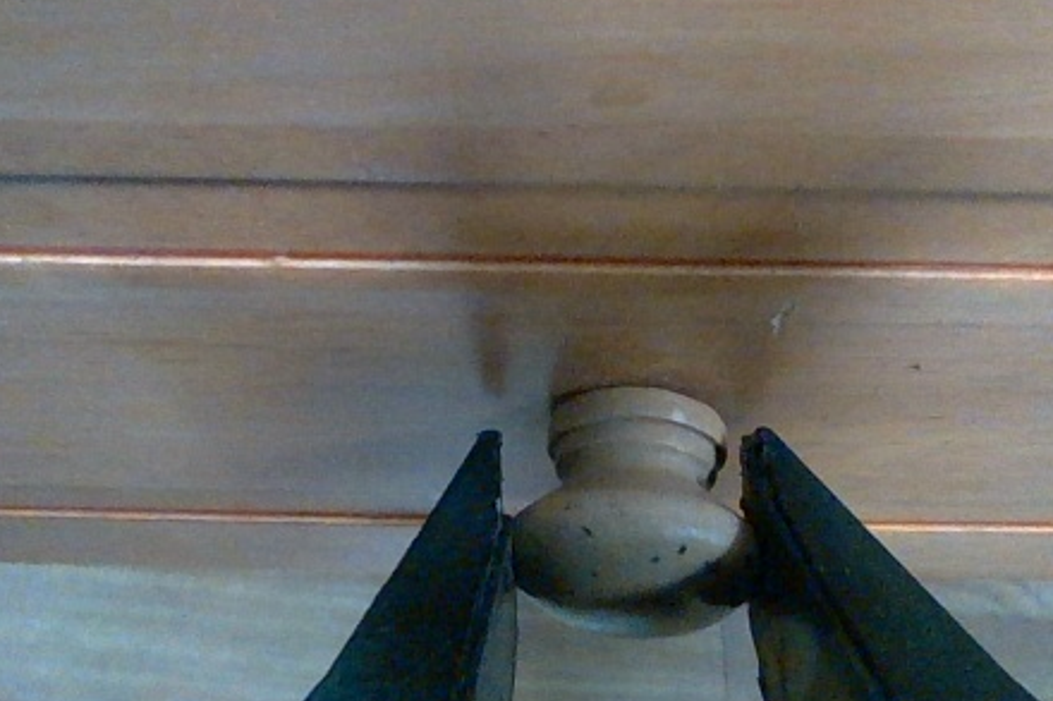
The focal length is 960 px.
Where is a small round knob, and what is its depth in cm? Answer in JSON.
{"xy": [628, 549], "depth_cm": 8.2}
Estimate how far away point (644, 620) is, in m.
0.085
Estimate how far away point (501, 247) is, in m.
0.073
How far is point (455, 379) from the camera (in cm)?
9.1
